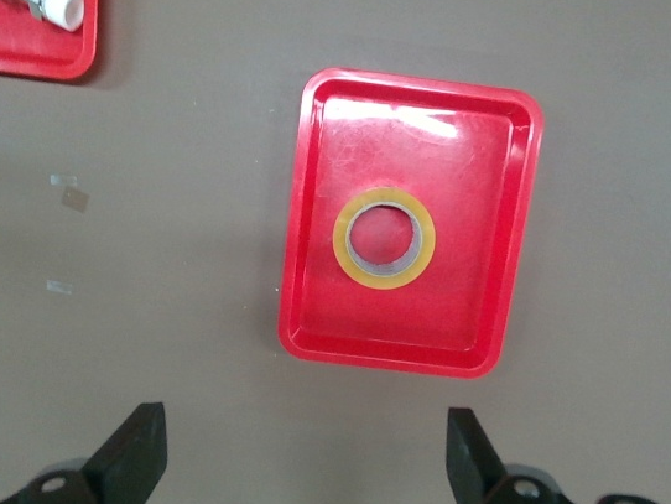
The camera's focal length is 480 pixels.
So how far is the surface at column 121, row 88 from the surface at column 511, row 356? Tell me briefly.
Close to 56.4 centimetres.
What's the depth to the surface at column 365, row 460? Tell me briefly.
62.6 centimetres or so.
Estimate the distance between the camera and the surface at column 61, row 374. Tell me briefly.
Somewhere near 61.4 centimetres.
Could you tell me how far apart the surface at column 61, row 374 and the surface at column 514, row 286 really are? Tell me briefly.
I'd say 57.9 centimetres.
